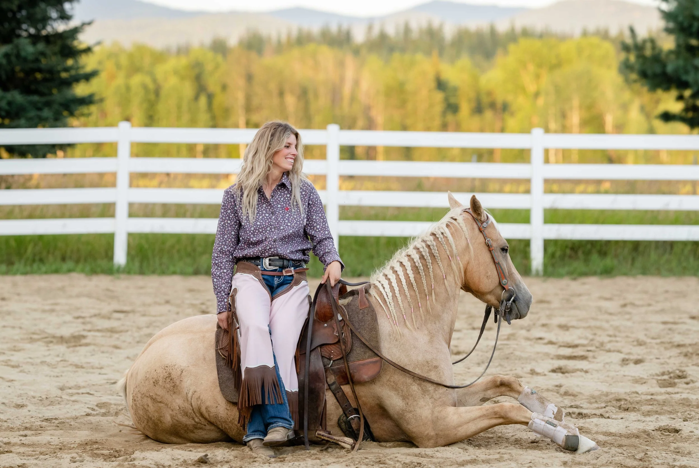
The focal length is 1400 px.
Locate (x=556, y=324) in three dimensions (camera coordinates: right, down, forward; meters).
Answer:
(1.97, 0.86, 13.30)

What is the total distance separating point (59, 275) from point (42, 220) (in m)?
1.08

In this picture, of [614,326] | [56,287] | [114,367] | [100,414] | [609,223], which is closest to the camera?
[100,414]

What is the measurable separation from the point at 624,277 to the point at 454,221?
37.4 feet

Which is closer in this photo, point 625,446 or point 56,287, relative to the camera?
point 625,446

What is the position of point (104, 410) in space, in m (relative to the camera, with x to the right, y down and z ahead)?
(-1.47, 1.06, 8.41)

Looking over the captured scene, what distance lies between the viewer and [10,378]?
30.9ft

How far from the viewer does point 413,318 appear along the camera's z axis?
7.00 m

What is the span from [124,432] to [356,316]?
154cm

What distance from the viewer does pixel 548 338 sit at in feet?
40.2

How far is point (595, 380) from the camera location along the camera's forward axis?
9602mm

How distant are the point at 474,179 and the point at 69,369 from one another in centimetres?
2950

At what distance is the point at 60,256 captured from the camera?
19.8m

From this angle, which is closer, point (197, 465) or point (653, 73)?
point (197, 465)

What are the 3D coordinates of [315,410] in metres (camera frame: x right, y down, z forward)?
(-0.17, 0.86, 6.82)

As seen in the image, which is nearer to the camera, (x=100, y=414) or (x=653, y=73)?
(x=100, y=414)

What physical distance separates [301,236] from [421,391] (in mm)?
1075

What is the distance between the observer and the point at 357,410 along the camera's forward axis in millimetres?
6844

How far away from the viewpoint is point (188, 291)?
16344 millimetres

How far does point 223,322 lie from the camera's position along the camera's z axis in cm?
679

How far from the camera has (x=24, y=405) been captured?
8352 mm

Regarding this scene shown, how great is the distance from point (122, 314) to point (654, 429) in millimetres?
7814

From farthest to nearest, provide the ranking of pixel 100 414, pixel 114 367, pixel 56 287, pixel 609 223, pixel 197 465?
pixel 609 223, pixel 56 287, pixel 114 367, pixel 100 414, pixel 197 465
